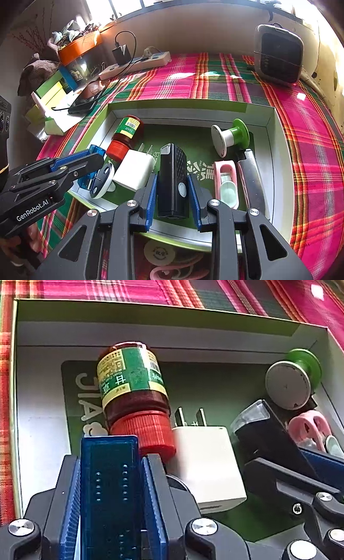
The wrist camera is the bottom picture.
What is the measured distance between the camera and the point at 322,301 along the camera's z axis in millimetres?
382

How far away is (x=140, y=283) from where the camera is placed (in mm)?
245

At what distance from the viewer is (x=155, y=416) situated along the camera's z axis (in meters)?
0.143

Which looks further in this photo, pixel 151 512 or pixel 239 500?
pixel 239 500

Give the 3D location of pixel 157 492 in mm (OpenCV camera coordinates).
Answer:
(-4, 23, 101)

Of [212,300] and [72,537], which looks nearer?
[72,537]

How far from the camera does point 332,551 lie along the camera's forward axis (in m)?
0.097

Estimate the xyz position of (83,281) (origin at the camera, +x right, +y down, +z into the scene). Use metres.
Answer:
(-0.064, -0.103, 0.220)

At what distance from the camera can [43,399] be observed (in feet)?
0.516

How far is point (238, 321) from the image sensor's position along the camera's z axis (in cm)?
20.8

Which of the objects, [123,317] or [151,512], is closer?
[151,512]

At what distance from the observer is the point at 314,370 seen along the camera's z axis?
8.51 inches

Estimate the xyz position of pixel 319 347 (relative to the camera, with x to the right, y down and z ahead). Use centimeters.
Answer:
(13.0, -5.7, 25.8)

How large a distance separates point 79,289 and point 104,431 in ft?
0.383

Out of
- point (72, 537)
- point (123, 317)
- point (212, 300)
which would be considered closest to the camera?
point (72, 537)

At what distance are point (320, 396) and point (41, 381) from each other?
8.40 inches

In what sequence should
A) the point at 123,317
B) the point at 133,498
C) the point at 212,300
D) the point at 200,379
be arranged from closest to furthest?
the point at 133,498 < the point at 123,317 < the point at 200,379 < the point at 212,300

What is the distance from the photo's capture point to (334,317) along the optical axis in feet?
1.202

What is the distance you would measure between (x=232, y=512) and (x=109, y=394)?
88mm

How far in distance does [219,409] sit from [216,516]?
6.7cm

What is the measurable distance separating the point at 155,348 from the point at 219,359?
4.9 centimetres

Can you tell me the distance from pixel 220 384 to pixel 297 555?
0.493 ft

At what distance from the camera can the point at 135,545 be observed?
4.35 inches
